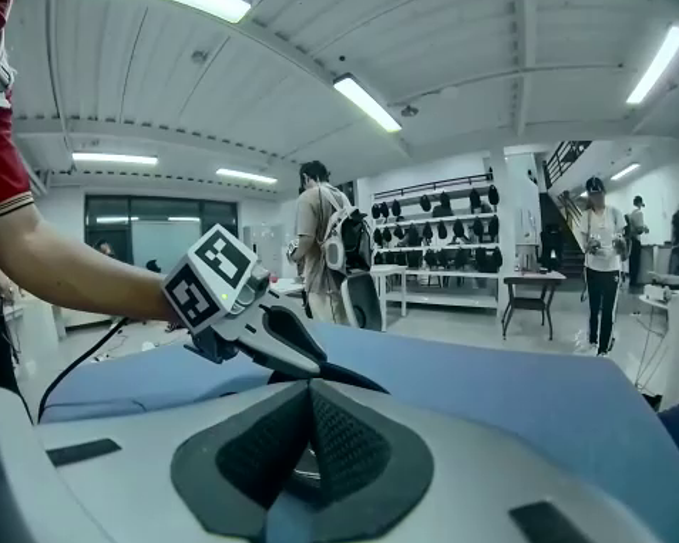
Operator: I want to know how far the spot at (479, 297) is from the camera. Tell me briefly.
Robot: Its depth is about 3.33 m.
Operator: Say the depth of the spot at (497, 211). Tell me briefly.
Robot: 2.93 m, roughly.
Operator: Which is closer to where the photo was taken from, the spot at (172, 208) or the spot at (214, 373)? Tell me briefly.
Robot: The spot at (214, 373), it seems.
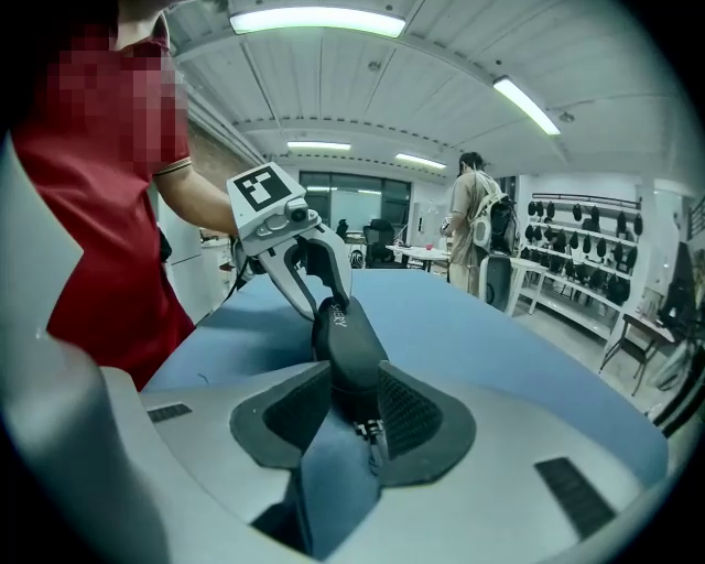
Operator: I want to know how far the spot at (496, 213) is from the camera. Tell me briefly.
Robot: Its depth is about 0.89 m.
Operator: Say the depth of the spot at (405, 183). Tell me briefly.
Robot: 4.89 m, roughly.
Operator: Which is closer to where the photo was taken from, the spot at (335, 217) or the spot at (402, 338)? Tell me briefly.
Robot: The spot at (402, 338), it seems.
